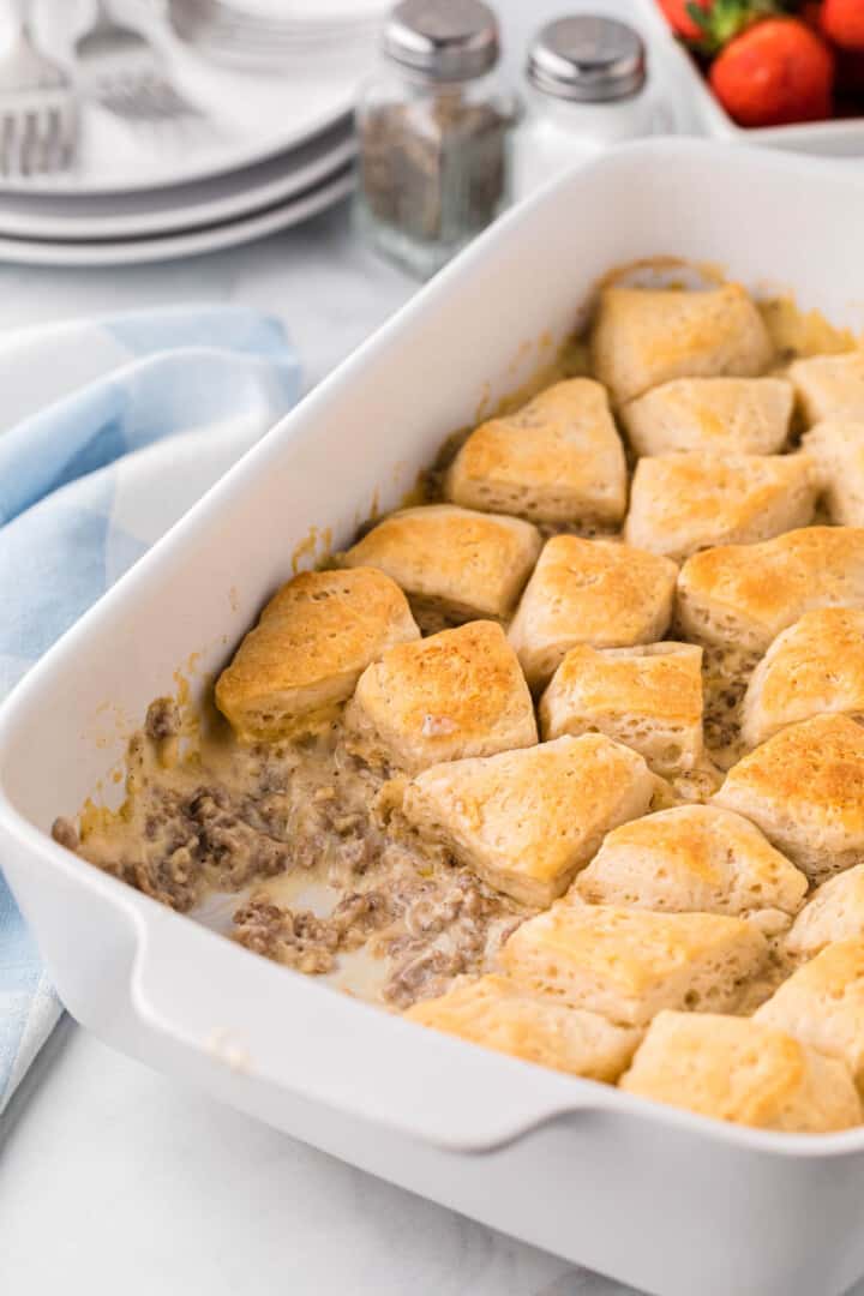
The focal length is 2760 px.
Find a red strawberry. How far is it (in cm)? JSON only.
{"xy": [775, 75], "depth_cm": 85.3}
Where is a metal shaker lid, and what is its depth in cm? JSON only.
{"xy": [587, 60], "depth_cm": 83.1}
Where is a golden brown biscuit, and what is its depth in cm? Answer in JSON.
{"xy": [635, 960], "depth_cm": 61.5}
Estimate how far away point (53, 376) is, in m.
0.820
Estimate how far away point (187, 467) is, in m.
0.774
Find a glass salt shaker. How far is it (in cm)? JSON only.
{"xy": [581, 96], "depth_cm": 83.7}
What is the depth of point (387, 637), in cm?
69.0
